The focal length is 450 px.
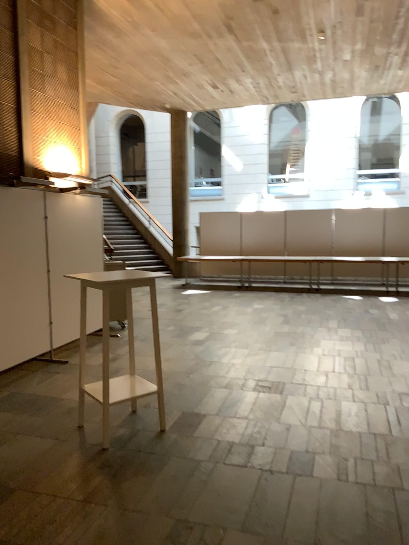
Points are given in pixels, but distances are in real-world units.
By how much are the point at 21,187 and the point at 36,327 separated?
1.51 m

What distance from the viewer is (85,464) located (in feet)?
9.57

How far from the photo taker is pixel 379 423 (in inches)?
138

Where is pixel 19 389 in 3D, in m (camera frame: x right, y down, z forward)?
(-1.73, 1.16, 4.27)

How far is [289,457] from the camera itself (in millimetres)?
2992

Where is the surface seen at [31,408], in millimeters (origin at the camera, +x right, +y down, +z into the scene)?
(-1440, 1194, 3811)

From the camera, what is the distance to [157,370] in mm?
3408

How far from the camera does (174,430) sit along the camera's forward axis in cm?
340

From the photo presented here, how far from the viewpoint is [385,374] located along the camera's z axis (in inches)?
178

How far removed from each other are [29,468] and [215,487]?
3.91ft

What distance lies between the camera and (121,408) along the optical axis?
3736 millimetres

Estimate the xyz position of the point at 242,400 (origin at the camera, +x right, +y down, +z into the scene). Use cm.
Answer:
(34, 117, 396)

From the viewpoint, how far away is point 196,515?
2404 millimetres

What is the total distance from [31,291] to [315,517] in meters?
3.61

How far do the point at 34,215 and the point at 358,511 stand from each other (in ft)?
13.2

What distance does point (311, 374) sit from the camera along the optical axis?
15.0 ft

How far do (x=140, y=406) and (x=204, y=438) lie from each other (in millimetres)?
743
